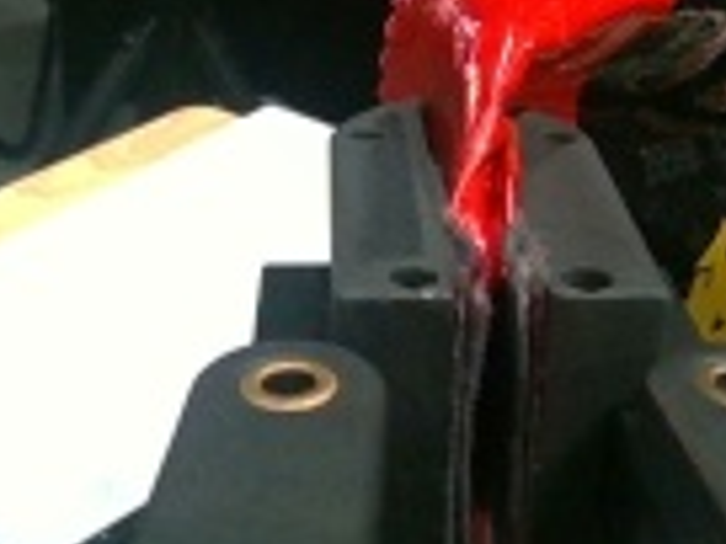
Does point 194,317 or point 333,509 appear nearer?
point 333,509

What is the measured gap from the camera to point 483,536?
9.4 cm

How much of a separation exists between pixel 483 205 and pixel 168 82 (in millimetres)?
1602

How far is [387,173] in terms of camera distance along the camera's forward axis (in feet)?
0.321

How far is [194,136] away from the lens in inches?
28.26

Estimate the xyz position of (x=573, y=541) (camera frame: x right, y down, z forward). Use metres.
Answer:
(0.015, 0.019, 0.083)

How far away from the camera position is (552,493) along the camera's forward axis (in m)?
0.081

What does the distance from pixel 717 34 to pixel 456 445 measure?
6.3 centimetres

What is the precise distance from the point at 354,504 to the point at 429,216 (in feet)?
0.104

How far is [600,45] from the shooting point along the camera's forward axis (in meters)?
0.112

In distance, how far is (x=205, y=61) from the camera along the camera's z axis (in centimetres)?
159.0

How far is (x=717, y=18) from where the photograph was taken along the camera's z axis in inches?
4.75

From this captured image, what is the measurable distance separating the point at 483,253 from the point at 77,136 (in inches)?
66.75

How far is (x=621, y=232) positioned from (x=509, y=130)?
18mm

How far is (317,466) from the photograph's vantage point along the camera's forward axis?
0.067 metres

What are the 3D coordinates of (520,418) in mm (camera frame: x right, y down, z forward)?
(11, 10, 82)

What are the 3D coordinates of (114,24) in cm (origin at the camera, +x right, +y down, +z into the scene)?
(-36.1, -36.1, 165.4)

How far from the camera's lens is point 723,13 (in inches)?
4.74

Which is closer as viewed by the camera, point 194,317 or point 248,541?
point 248,541
